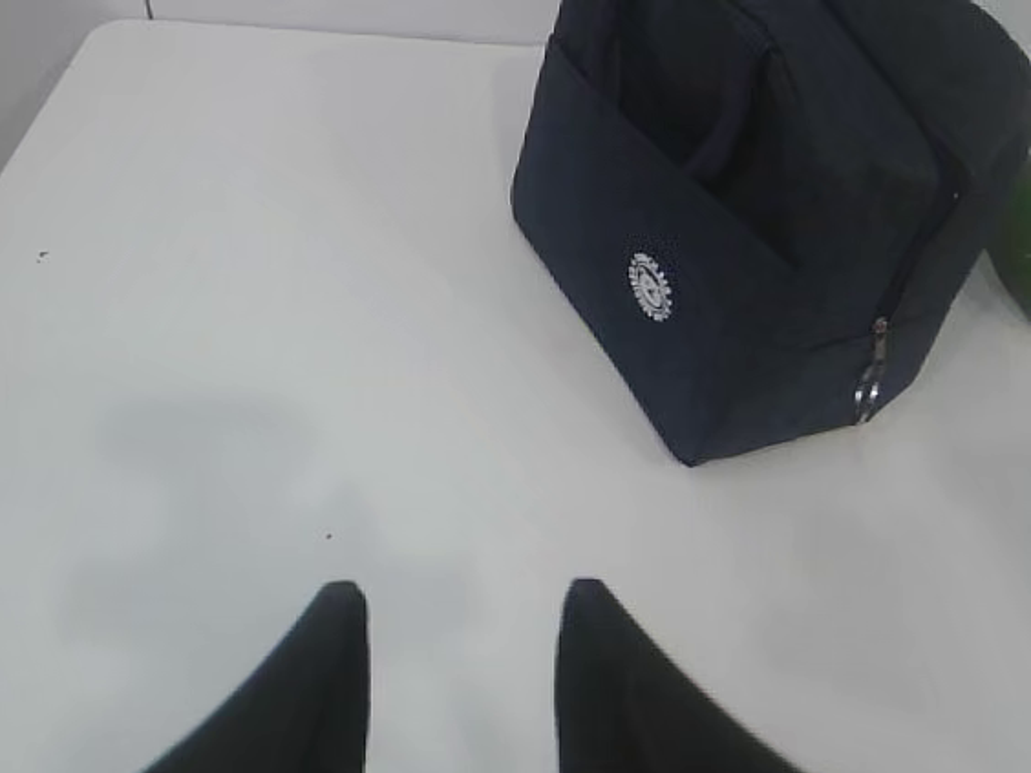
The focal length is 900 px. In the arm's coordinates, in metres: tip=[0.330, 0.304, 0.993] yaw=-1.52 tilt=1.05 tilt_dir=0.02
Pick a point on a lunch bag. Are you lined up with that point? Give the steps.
Lunch bag: pixel (739, 240)
Going straight down, the gripper lands: below the picture
Error right in the picture ≈ 0.103 m
Error up in the picture ≈ 0.192 m
Picture right, in the arm's axes = (cos(yaw), sin(yaw)) = (cos(-1.52), sin(-1.52)) = (0.051, -0.999)
Picture up, in the arm's axes = (-sin(yaw), cos(yaw)) = (0.999, 0.051)
Move = error right × picture right + error up × picture up = 0.103 × (0.051, -0.999) + 0.192 × (0.999, 0.051) = (0.197, -0.093) m
Goal = tip + move = (0.330, 0.304) + (0.197, -0.093) = (0.527, 0.211) m
Length of the move = √(0.197² + (-0.093)²) = 0.218 m
Lined up (within 0.02 m)? 0.218 ≥ 0.02, so no
